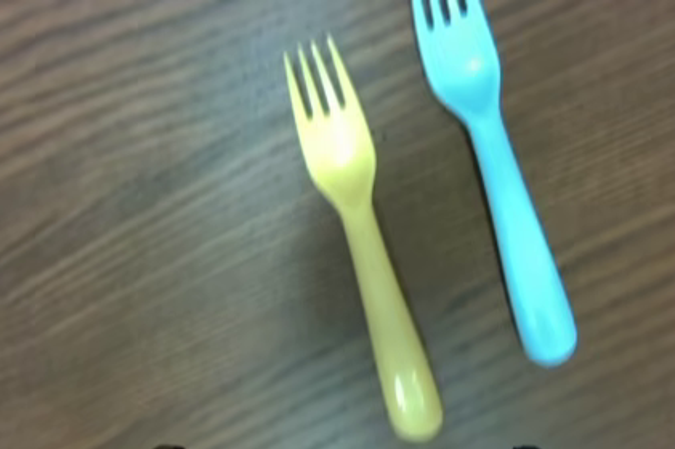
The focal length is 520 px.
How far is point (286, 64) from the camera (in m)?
0.186
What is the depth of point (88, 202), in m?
0.201
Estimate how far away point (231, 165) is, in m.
0.197
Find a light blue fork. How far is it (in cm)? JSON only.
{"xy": [456, 39], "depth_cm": 17.9}
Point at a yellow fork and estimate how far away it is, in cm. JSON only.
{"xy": [337, 146], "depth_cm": 18.8}
